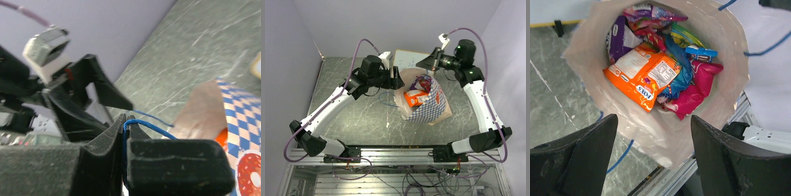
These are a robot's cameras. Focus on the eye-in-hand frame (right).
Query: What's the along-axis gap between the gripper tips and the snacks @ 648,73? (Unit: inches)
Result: It's 7.6 inches.
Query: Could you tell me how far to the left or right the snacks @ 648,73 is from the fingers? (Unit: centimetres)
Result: Roughly 3.0 centimetres left.
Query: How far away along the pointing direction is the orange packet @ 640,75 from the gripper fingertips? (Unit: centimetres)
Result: About 18.5 centimetres along the axis.
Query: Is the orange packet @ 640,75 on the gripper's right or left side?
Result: Left.
